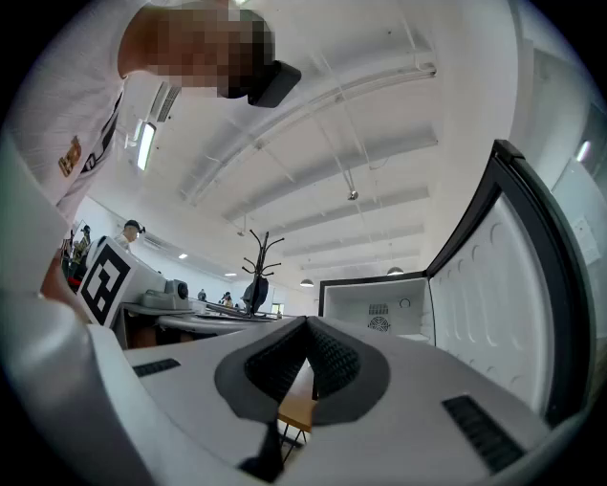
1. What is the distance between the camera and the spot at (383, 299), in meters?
About 0.66 m.
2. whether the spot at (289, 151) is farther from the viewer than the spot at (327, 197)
No.
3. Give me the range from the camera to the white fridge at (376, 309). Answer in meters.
About 0.66 m.
